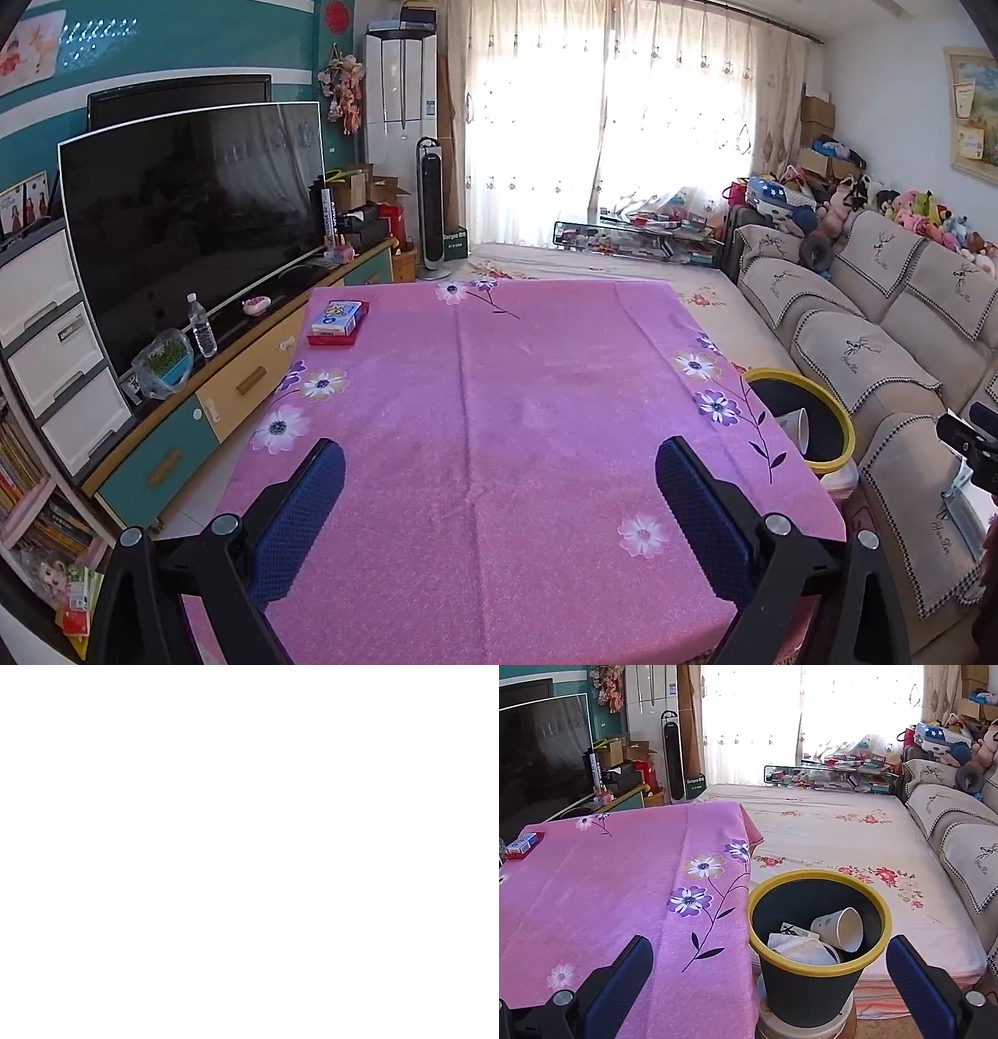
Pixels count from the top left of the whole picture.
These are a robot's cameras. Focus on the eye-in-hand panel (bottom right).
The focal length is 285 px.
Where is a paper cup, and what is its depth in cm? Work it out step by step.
Location: (841, 927)
Endpoints: (821, 940), (863, 925)
Size in the image = sqrt((863 - 821)**2 + (940 - 925)**2) = 45 px
Actual size ~ 8.0 cm
Depth = focal length * actual size / size in the image = 285 * 8.0 / 45 = 50.7 cm
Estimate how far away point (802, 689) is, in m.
2.469
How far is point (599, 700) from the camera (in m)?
1.883
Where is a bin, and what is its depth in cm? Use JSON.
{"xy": [818, 950], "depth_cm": 46.4}
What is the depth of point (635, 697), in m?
2.148
